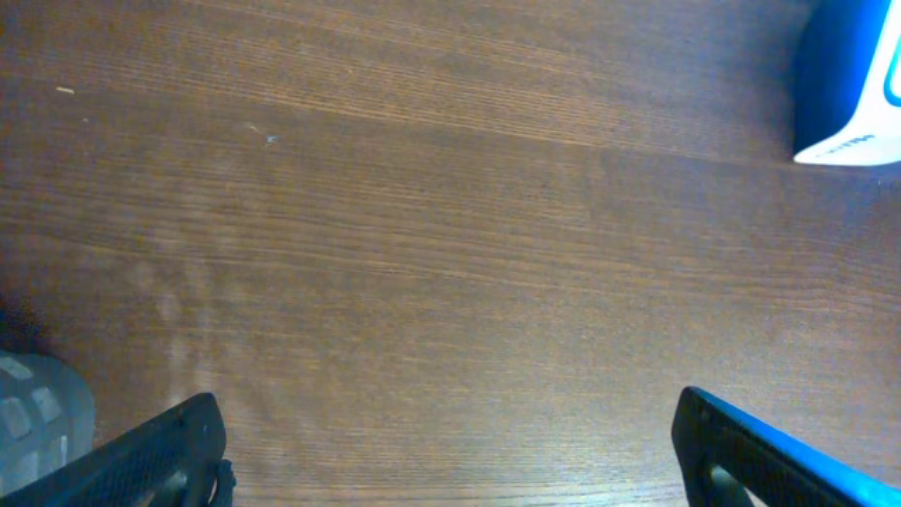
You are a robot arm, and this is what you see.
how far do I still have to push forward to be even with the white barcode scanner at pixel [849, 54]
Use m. 0.258 m
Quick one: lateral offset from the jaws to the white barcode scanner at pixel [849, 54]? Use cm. right: 26.3 cm
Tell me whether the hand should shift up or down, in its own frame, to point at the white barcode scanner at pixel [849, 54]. up
